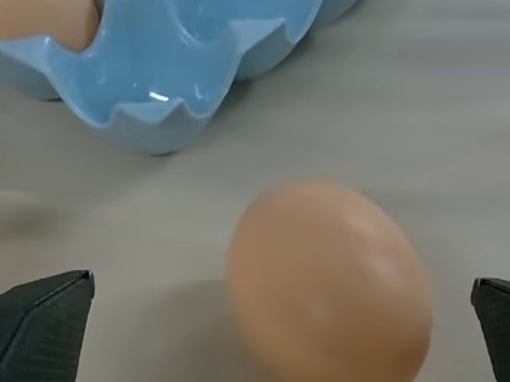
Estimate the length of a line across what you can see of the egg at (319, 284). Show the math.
Actual size ≈ 4.6 cm
Endpoints: (247, 211), (413, 378)
Size in the image = √((413 − 247)² + (378 − 211)²) = 235 px
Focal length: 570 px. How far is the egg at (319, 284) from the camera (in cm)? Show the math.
Depth = focal length × actual size / size in the image = 570 × 4.6 / 235 = 11.2 cm
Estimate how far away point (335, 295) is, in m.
0.102
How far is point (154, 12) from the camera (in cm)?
18.2
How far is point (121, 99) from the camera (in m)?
0.178
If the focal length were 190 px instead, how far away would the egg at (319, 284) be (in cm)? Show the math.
Depth = focal length × actual size / size in the image = 190 × 4.6 / 235 = 3.7 cm
